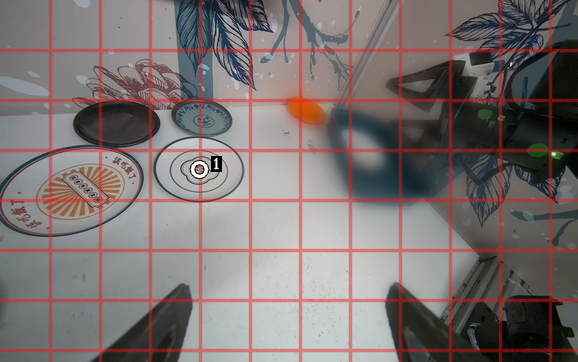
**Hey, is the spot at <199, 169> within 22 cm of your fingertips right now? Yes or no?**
no

